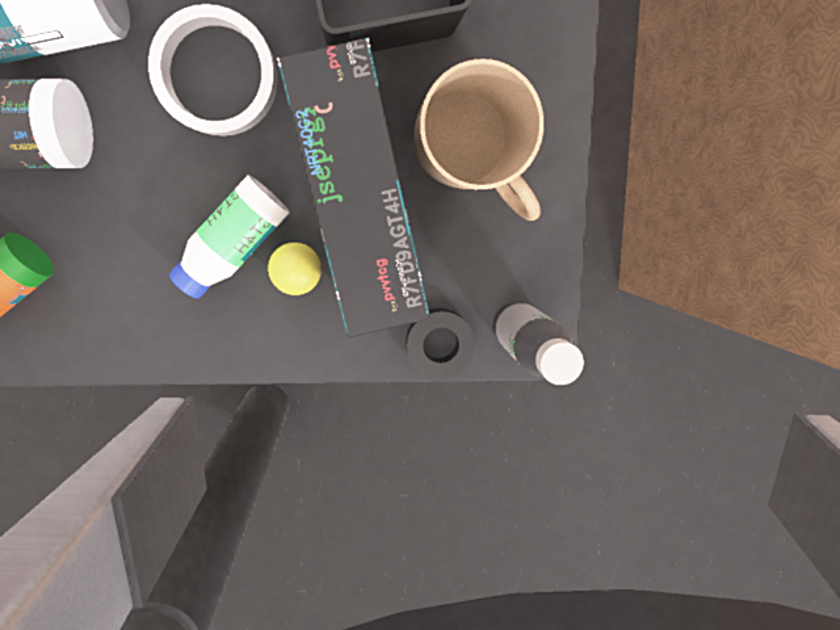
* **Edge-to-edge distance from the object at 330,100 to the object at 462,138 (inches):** 0.9
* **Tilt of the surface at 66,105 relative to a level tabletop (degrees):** 90
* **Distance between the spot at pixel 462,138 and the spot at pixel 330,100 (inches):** 6.6
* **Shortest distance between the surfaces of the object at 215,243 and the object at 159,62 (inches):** 1.4
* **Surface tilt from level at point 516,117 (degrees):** 88
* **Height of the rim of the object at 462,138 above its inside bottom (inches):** 3.8
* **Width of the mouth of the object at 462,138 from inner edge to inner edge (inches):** 3.2
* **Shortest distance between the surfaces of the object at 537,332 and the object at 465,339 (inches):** 0.8
